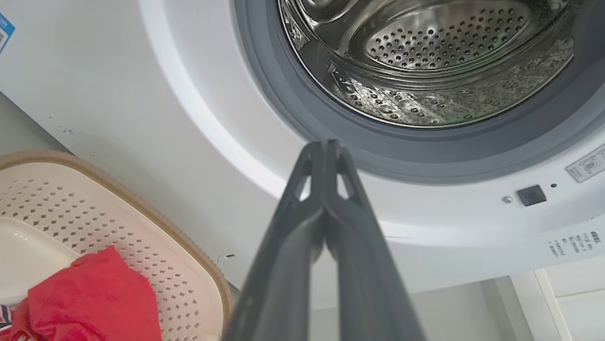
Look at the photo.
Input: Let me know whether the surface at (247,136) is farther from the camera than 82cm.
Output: nope
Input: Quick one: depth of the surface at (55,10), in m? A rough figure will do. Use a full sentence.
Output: The range from the camera to the surface at (55,10) is 0.35m.
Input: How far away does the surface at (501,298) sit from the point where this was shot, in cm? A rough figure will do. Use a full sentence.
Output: The camera is separated from the surface at (501,298) by 159cm.
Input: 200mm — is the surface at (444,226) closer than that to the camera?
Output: nope
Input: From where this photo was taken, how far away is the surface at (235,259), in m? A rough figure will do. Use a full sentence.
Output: The distance between the lens and the surface at (235,259) is 0.56m.
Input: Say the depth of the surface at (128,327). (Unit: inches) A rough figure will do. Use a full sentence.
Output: Measured from the camera, the surface at (128,327) is 17in away.
